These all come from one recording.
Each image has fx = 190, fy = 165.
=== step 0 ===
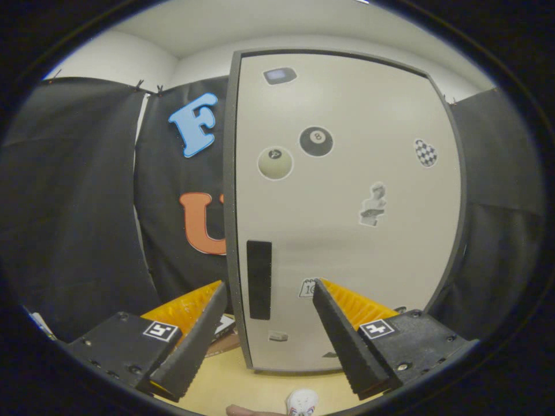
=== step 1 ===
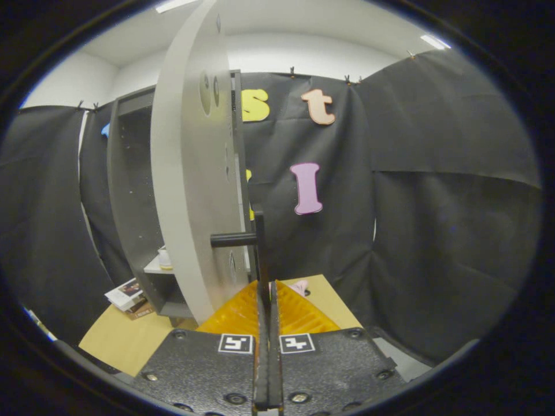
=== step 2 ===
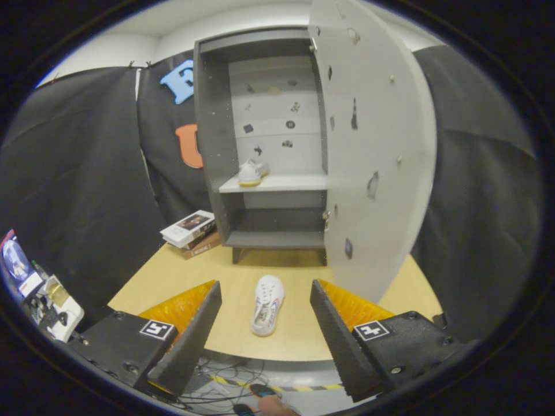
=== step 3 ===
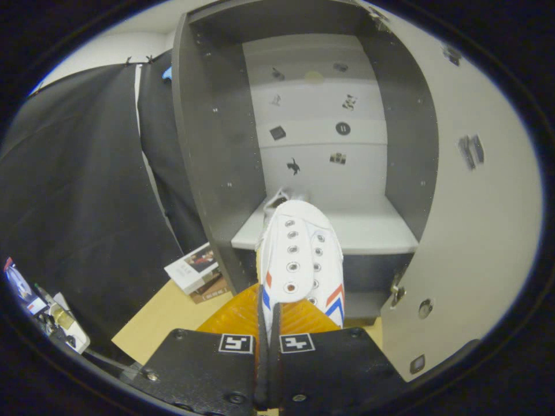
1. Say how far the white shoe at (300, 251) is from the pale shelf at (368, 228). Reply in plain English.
I'd say 24.4 cm.
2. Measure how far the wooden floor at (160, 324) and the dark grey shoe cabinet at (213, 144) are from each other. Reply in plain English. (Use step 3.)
They're about 61.8 cm apart.
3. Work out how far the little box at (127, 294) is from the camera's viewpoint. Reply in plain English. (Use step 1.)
About 49.7 cm.
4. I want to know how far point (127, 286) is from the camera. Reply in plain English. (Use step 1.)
Close to 55.9 cm.
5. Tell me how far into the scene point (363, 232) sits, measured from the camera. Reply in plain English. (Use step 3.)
32.0 cm from the camera.
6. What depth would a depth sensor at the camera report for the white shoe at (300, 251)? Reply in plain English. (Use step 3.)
14.2 cm.
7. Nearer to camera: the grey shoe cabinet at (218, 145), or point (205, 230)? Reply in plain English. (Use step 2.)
The grey shoe cabinet at (218, 145) sits closer.
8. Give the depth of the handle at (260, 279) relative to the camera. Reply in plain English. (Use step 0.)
Around 23.4 cm.
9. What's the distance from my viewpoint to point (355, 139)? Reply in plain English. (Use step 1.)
Somewhere near 109.1 cm.
